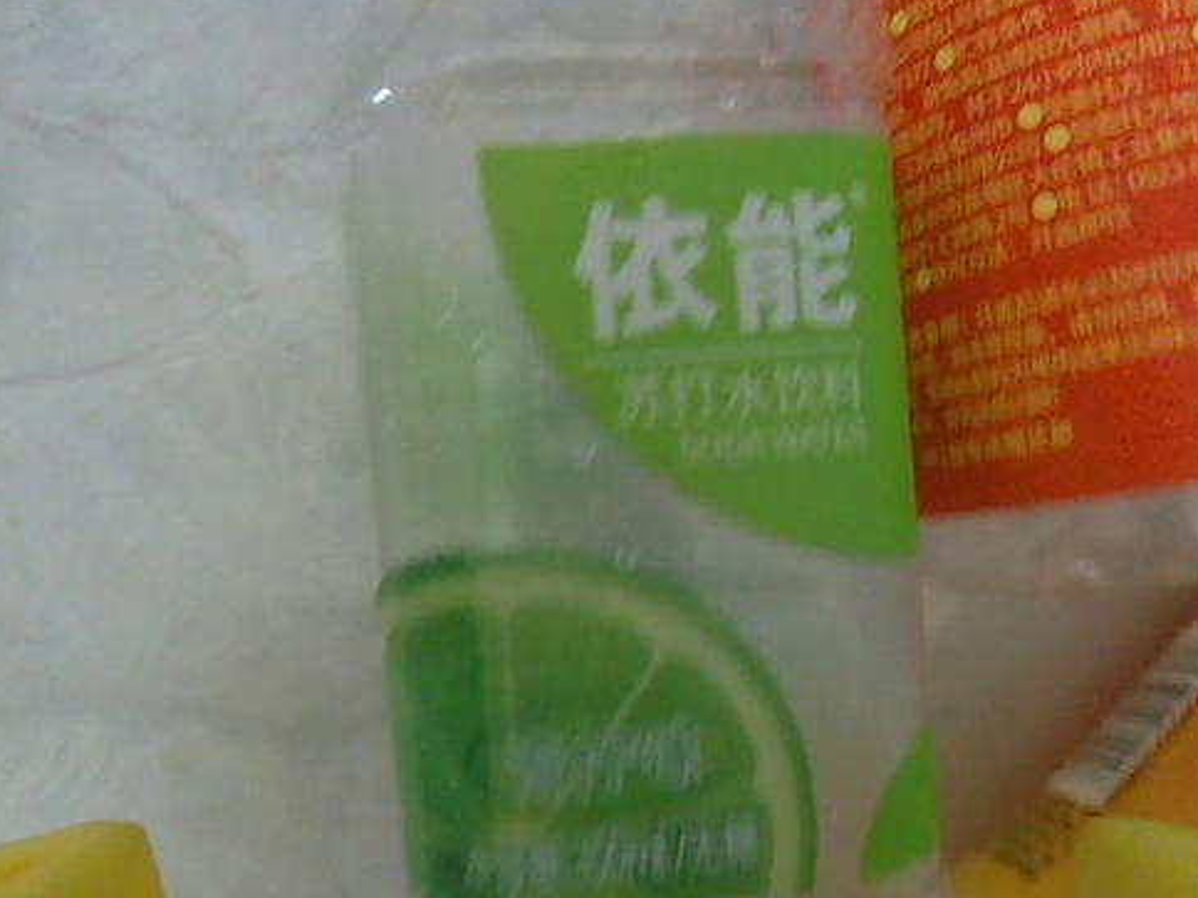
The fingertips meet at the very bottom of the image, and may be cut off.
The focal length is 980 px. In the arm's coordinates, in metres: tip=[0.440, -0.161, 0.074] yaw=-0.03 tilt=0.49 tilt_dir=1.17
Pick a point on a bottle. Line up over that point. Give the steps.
Bottle: at (622, 204)
Spot straight below the gripper: (613, 872)
Error right in the picture ≈ 0.000 m
Error up in the picture ≈ 0.062 m
Picture right, in the arm's axes = (cos(yaw), sin(yaw)) = (cos(-0.03), sin(-0.03)) = (1.000, -0.030)
Picture up, in the arm's axes = (-sin(yaw), cos(yaw)) = (0.030, 1.000)
Move = error right × picture right + error up × picture up = 0.000 × (1.000, -0.030) + 0.062 × (0.030, 1.000) = (0.002, 0.062) m
New position = tip + move = (0.440, -0.161) + (0.002, 0.062) = (0.442, -0.099) m
Distance to move = √(0.002² + 0.062²) = 0.062 m
Already lined up (within 0.02 m)? 0.062 ≥ 0.02, so no
